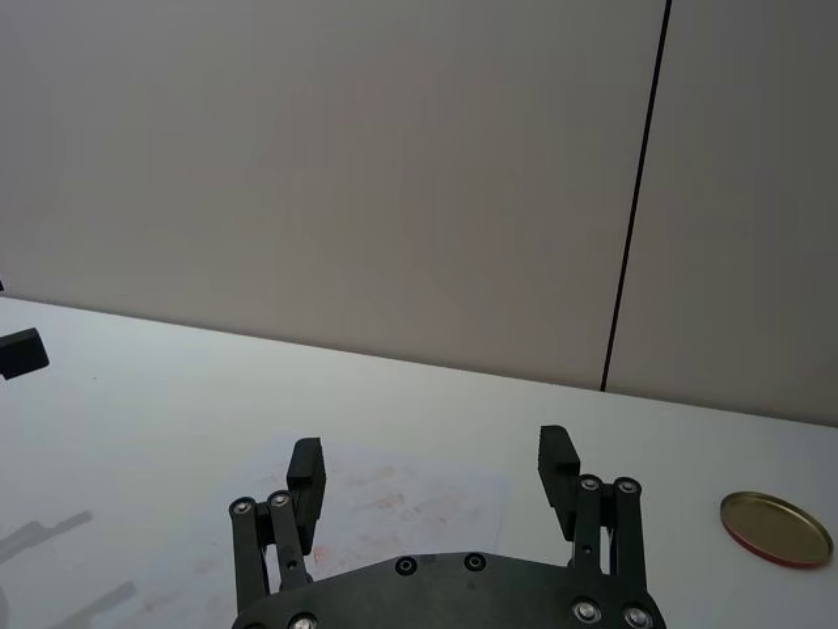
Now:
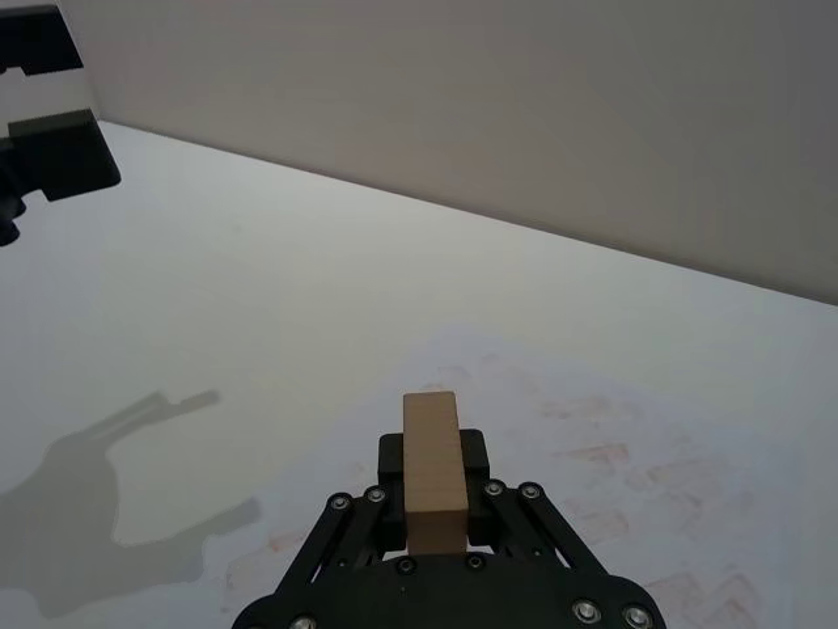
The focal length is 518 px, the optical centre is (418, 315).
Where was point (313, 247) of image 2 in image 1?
[167, 385]
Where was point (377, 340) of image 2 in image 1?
[224, 451]
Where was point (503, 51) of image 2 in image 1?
[307, 232]
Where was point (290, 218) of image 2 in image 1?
[144, 363]
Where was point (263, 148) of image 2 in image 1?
[115, 304]
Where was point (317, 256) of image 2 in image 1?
[171, 392]
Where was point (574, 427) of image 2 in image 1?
[368, 489]
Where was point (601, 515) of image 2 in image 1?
[383, 540]
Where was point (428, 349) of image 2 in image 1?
[265, 452]
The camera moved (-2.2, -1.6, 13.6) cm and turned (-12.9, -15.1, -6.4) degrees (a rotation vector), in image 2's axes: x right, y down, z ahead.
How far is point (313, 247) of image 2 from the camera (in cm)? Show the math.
Match in image 1: (167, 385)
Lens distortion: small
With the camera's turn undone = (167, 385) rotated by (12.9, 15.1, 6.4) degrees = (320, 248)
Disparity in x = 320 - 313 = 7 px, too small to triangulate
Estimated depth ≈ 41.3 cm
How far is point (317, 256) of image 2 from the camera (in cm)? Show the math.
Match in image 1: (171, 392)
Lens distortion: small
With the camera's turn undone = (171, 392) rotated by (12.9, 15.1, 6.4) degrees = (324, 254)
Disparity in x = 324 - 317 = 7 px, too small to triangulate
Estimated depth ≈ 40.2 cm
